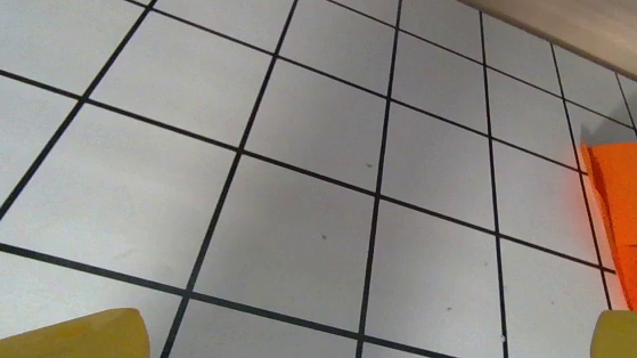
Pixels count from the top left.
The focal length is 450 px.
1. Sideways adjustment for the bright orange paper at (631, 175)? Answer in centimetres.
Lining my fingers up with the bright orange paper at (631, 175) takes a sideways move of 23.4 cm right.
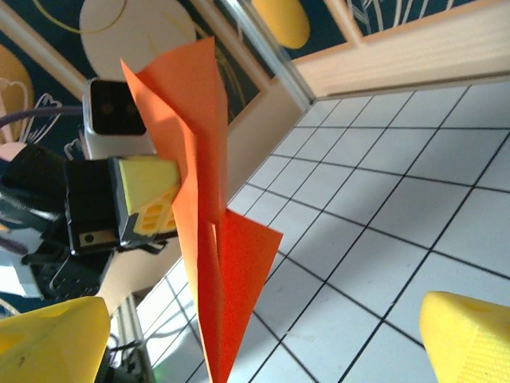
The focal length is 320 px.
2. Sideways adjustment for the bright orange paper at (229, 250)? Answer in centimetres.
Lining my fingers up with the bright orange paper at (229, 250) takes a sideways move of 1.7 cm left.
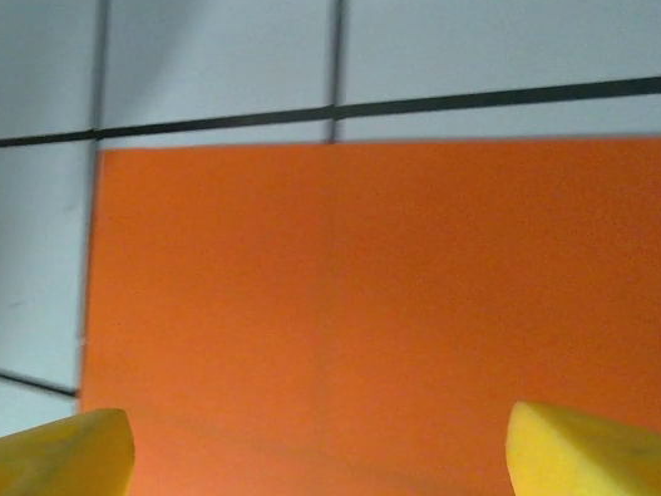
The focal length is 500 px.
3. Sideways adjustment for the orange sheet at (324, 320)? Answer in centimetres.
Lining my fingers up with the orange sheet at (324, 320) takes a sideways move of 0.3 cm right.
